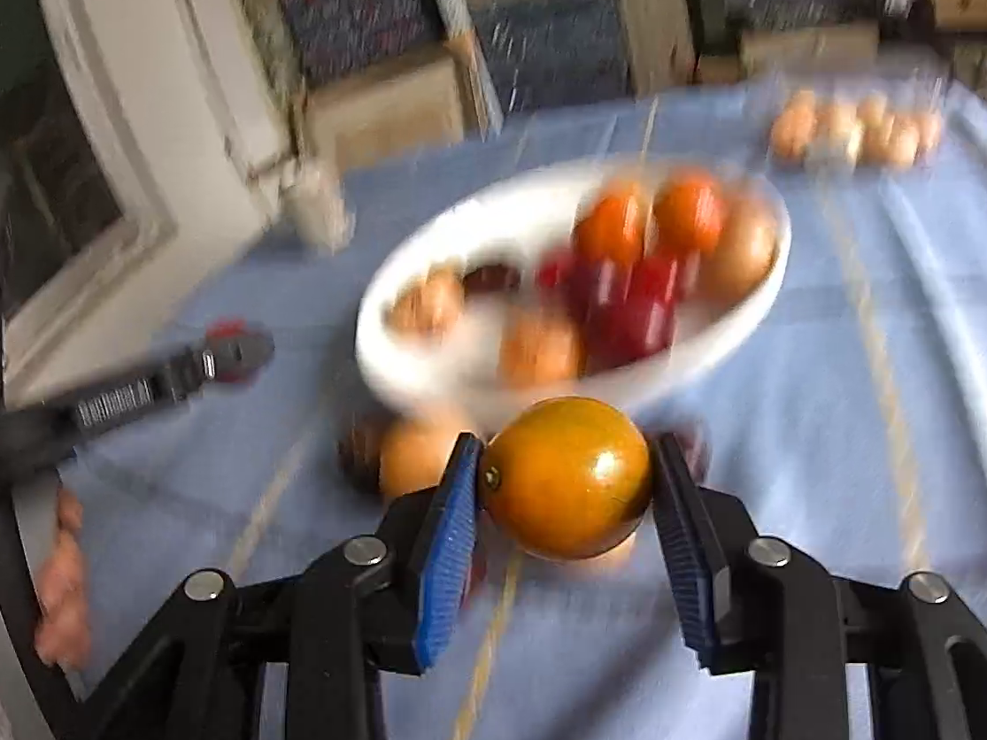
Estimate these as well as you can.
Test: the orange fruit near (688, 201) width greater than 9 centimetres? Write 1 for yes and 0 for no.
0

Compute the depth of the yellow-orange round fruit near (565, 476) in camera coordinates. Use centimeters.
approx. 11.0 centimetres

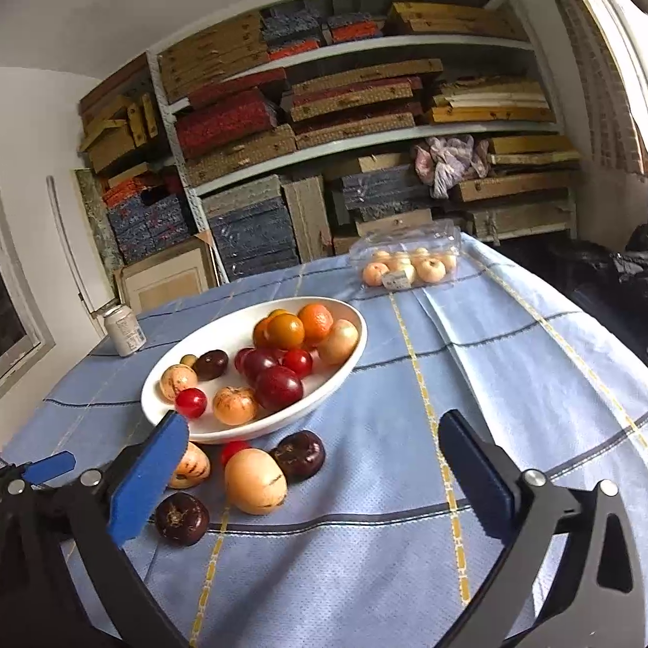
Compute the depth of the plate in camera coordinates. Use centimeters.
approx. 42.1 centimetres

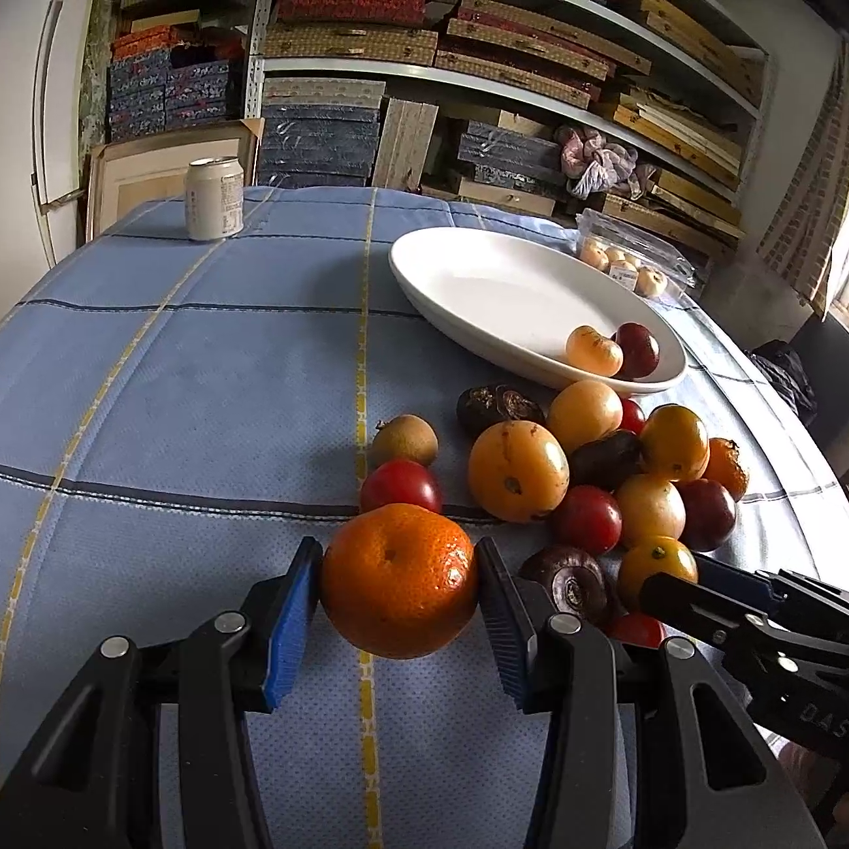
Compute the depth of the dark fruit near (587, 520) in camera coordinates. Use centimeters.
approx. 15.6 centimetres

